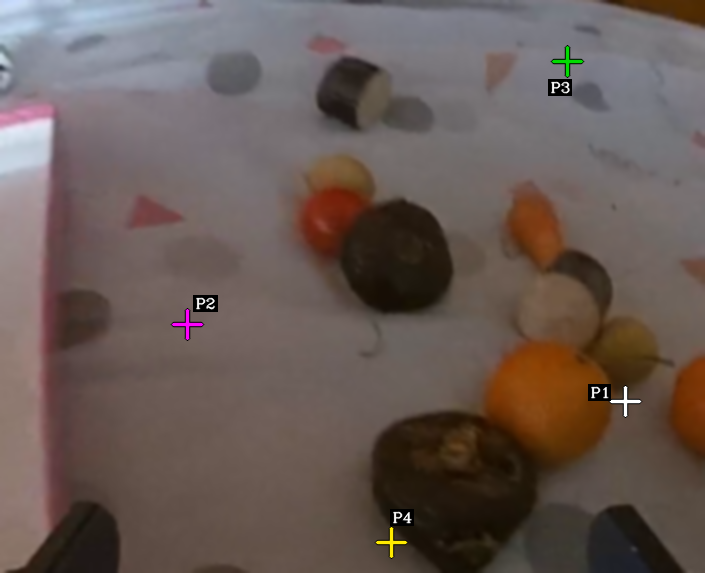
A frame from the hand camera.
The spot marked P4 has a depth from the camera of 16.1 cm.
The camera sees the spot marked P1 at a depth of 20.7 cm.
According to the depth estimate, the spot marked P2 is 21.0 cm from the camera.
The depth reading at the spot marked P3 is 37.2 cm.
